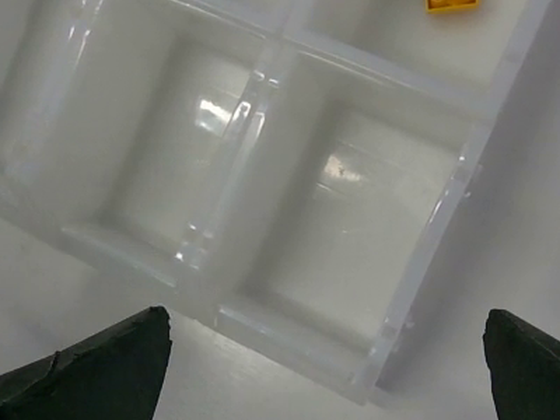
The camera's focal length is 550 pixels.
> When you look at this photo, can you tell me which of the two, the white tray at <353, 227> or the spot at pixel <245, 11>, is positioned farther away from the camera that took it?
white tray at <353, 227>
